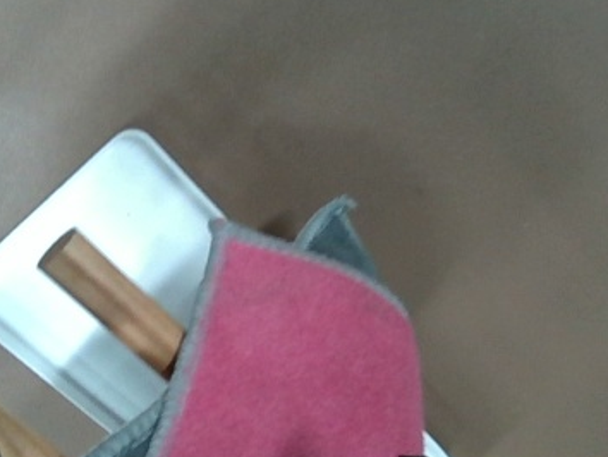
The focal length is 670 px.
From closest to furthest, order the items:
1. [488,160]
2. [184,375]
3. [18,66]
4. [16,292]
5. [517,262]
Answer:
[184,375], [18,66], [16,292], [488,160], [517,262]

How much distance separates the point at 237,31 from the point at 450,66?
92 millimetres

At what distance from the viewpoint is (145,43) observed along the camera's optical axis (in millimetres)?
254

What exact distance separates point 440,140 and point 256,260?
12.5 centimetres

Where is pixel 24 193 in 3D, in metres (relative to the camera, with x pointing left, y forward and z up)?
(0.113, 0.259, 0.014)

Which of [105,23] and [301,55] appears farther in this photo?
[301,55]

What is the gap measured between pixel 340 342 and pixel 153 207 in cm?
10.6

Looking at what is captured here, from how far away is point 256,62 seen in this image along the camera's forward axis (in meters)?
0.267

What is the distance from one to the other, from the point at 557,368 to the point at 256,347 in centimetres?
22.1

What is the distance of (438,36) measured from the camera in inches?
11.14

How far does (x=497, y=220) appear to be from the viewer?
31.7 cm

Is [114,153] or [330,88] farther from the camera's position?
[330,88]

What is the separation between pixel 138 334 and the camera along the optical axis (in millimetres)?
179

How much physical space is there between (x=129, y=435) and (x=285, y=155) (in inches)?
5.89

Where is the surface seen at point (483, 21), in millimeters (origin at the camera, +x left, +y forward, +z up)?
(-74, 286, 86)

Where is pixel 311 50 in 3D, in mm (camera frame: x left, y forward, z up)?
(-3, 271, 72)

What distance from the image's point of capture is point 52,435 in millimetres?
295

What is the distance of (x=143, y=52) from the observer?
0.837 ft

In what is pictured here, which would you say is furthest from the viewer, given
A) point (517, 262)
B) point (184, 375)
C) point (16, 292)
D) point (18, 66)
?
point (517, 262)

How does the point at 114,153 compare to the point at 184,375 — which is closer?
the point at 184,375

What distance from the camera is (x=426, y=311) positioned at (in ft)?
1.060

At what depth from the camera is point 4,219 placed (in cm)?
26.0

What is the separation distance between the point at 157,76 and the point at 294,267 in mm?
102
